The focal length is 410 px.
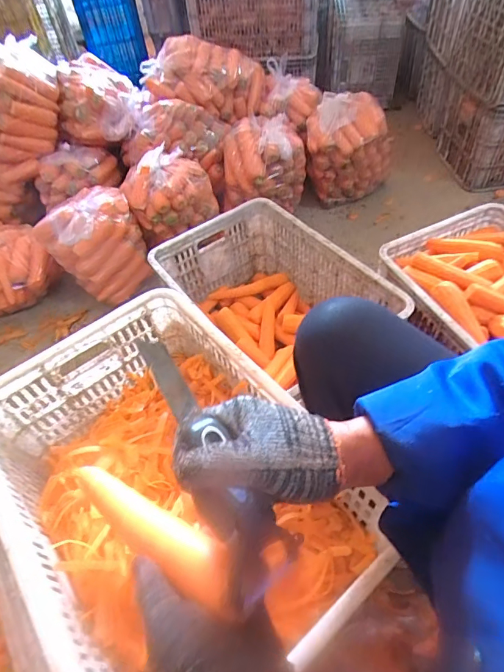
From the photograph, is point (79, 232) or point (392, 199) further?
point (392, 199)

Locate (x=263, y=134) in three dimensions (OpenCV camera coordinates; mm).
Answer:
(37, -624, 1256)

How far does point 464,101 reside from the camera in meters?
1.348

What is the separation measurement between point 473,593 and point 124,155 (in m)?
1.549

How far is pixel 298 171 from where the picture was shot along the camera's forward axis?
4.312 ft

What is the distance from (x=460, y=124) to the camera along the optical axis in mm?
1430

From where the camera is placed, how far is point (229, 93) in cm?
143.3

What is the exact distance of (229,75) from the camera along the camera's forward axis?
4.881 ft

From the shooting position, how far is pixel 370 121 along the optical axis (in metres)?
1.271

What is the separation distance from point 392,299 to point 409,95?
2.196m

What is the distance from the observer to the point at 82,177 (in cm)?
131.8

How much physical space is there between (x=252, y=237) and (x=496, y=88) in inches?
33.02

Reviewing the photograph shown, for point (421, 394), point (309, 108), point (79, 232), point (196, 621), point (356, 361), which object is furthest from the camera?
point (309, 108)

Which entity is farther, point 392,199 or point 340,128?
point 392,199

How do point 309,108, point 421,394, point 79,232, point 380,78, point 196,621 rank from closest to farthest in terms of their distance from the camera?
point 196,621
point 421,394
point 79,232
point 309,108
point 380,78

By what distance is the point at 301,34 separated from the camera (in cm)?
175.4

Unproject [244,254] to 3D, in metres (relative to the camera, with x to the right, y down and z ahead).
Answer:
(-0.020, -0.231, 1.149)

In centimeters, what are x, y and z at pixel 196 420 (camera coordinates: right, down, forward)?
(-4.1, 6.2, 30.0)

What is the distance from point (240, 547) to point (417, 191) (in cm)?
144.2

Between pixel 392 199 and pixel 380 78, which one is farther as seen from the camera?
pixel 380 78

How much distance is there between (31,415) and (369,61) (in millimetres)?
2249

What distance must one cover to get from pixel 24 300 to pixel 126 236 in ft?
1.314

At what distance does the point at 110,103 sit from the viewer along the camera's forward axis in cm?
129.7
